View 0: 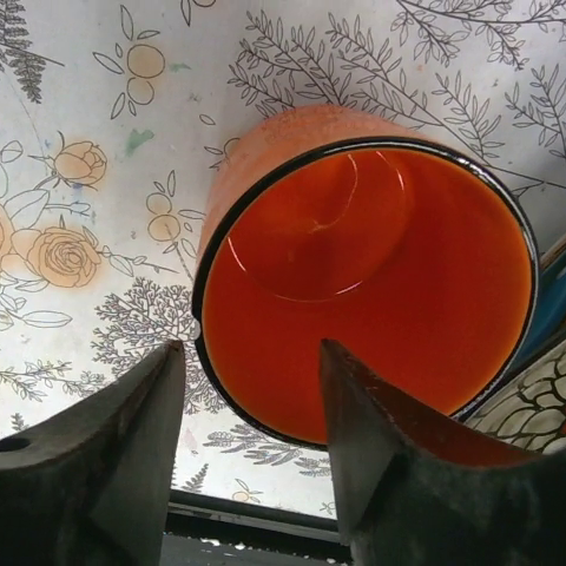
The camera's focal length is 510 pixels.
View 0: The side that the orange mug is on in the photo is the right.
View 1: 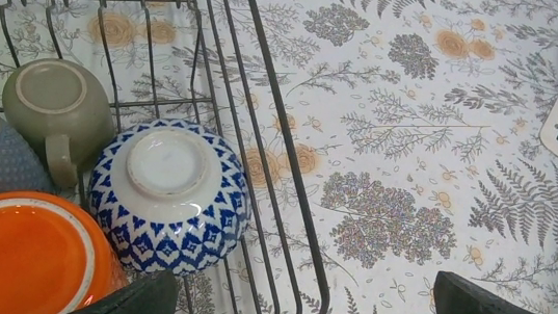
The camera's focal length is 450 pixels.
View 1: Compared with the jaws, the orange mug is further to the left in the image.
